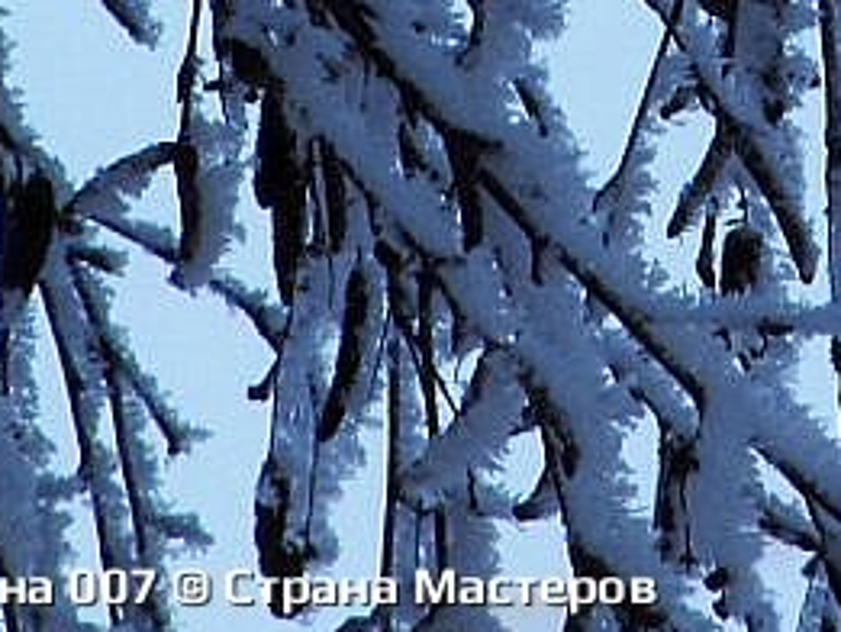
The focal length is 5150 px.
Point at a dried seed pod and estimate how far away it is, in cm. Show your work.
Position in the image: (281, 188)
Endpoints: (272, 88), (291, 291)
Apparent span = √((291 - 272)² + (291 - 88)²) = 204 px
True span ≈ 2.9 cm
Depth = focal length · true span / apparent span = 5150 · 2.9 / 204 = 73.2 cm
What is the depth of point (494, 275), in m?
0.711
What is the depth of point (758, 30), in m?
0.814
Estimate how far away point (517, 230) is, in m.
0.723
